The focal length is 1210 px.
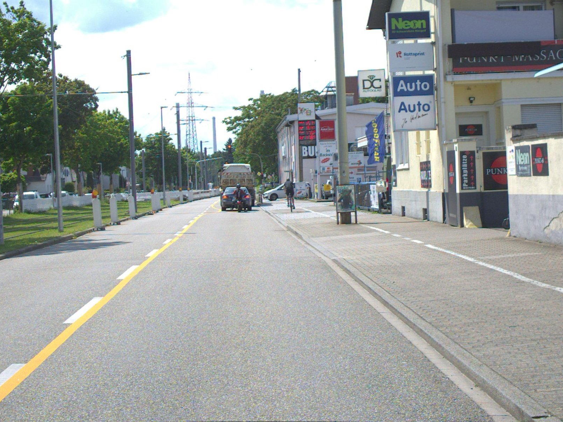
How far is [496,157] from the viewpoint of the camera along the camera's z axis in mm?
31528

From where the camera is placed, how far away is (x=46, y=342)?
38.1 feet

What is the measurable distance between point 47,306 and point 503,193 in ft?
61.0

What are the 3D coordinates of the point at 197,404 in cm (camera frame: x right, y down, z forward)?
(-59, 134, 840)

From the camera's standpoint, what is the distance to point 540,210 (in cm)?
2395

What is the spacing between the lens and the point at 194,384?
9361 millimetres

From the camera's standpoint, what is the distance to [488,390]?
30.3ft

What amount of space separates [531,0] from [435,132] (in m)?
4.85

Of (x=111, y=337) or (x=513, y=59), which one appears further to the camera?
(x=513, y=59)

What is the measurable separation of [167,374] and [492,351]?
292 centimetres

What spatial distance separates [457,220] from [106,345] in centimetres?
2336

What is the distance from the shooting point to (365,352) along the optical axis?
11155 mm

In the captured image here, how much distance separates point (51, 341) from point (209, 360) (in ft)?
6.85

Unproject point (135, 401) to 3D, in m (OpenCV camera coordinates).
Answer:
(-1.04, 1.35, 8.57)

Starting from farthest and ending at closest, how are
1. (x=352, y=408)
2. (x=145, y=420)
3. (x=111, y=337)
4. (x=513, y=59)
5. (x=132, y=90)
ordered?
1. (x=132, y=90)
2. (x=513, y=59)
3. (x=111, y=337)
4. (x=352, y=408)
5. (x=145, y=420)

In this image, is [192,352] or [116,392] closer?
[116,392]

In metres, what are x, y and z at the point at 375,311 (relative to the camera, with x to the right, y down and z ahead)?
(1.13, 1.19, 14.43)

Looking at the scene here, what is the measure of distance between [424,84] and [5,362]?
25.4 metres

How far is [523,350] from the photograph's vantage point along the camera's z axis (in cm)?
1051

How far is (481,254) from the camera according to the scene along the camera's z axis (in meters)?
21.7

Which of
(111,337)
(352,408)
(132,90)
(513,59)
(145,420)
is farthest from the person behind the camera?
(132,90)

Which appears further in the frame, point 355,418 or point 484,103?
point 484,103

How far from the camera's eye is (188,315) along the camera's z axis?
13923mm
